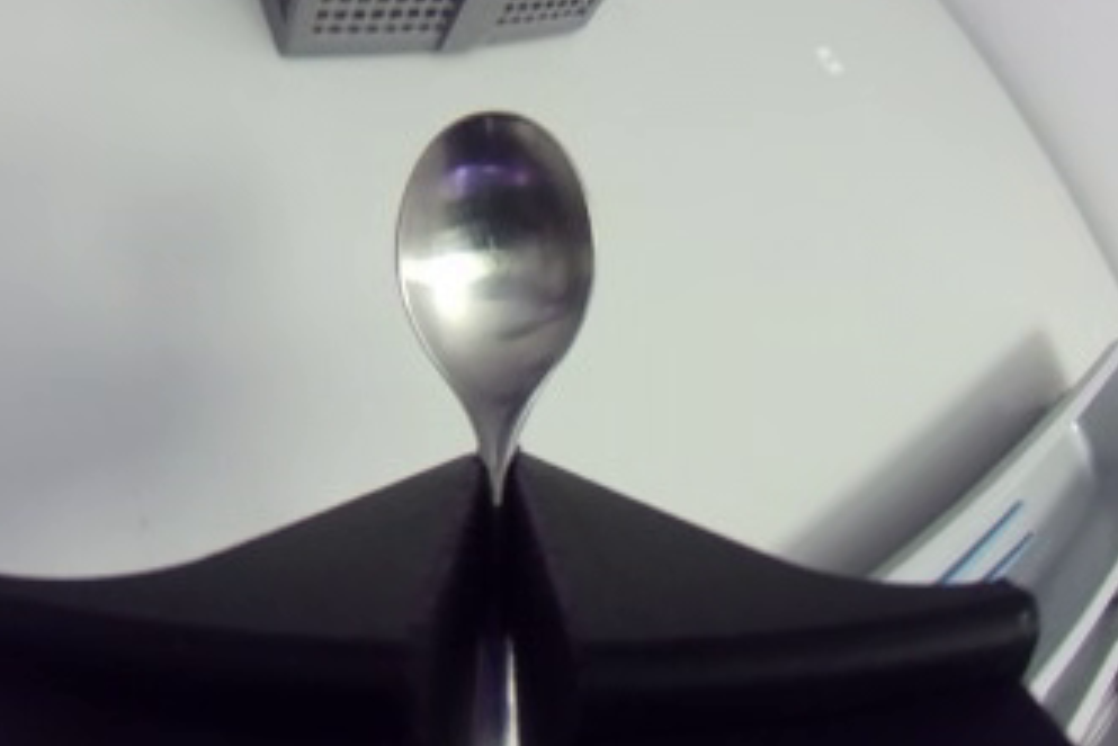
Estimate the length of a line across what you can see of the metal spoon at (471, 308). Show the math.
Physical span ≈ 2.5 cm
Opposite edges: (407, 308), (586, 308)
Span in the image = 586 - 407 = 179 px
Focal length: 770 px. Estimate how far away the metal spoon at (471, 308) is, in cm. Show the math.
Depth = focal length × physical span / span in the image = 770 × 2.5 / 179 = 10.8 cm
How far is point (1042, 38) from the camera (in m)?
0.518
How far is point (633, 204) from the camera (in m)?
0.304
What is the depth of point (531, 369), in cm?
10.5
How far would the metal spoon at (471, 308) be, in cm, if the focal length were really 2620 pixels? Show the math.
Depth = focal length × physical span / span in the image = 2620 × 2.5 / 179 = 36.6 cm
